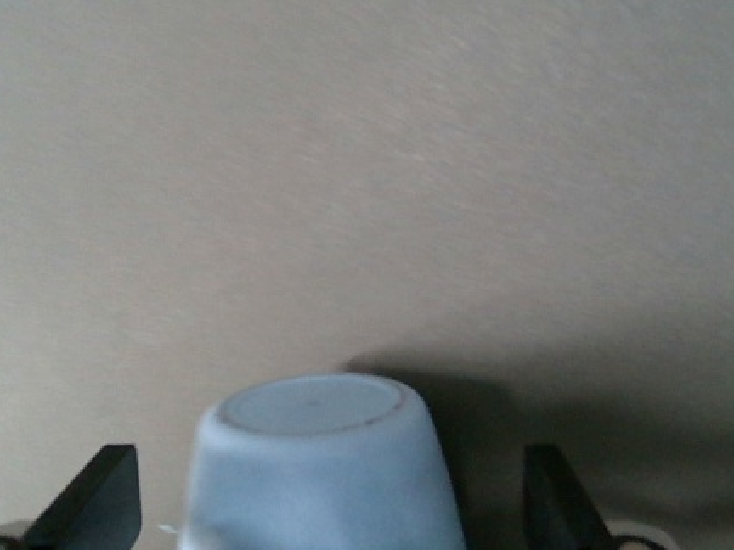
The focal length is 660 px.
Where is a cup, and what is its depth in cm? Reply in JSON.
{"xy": [320, 533], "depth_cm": 13.0}
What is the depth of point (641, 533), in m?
0.148
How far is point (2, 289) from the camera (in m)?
0.281
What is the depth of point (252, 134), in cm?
18.7
